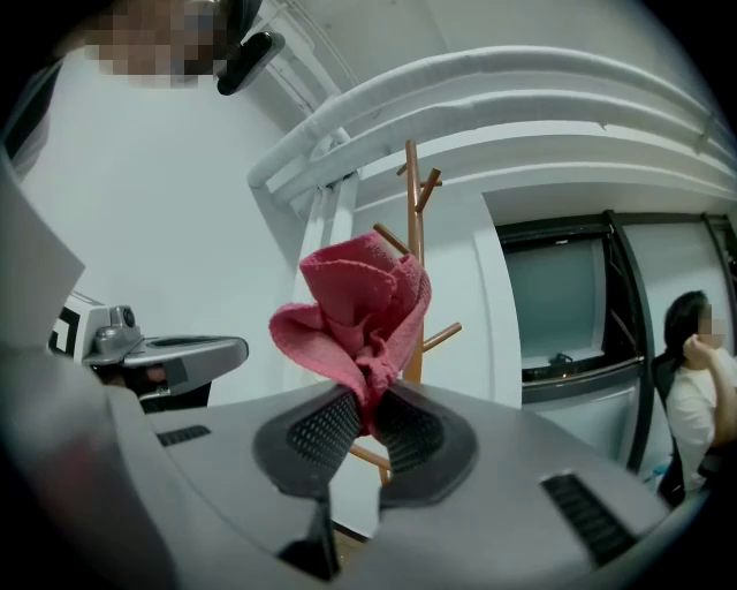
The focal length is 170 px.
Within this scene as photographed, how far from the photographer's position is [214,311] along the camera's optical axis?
51.1 centimetres

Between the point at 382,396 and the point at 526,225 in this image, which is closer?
the point at 382,396

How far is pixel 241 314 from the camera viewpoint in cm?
58.7

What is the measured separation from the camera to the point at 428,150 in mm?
658

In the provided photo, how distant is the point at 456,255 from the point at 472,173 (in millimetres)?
440

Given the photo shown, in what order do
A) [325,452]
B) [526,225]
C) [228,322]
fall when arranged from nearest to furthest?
[325,452] < [228,322] < [526,225]

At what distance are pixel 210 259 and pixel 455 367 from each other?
3.122ft

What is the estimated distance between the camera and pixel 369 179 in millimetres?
792

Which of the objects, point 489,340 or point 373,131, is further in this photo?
point 373,131

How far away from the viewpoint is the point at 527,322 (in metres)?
0.624

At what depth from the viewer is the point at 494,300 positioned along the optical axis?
473 mm

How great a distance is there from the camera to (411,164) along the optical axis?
1.337 feet

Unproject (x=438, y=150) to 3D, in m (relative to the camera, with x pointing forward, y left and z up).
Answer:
(0.630, -0.310, 0.643)

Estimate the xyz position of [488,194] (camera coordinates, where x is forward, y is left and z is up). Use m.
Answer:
(0.583, -0.494, 0.407)

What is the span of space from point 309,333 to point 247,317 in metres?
0.680

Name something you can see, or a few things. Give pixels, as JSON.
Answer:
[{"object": "pink cloth", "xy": [358, 317]}, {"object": "coat rack", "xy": [412, 213]}]

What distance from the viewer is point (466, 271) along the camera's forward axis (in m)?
0.538

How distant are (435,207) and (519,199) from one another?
1.292 feet
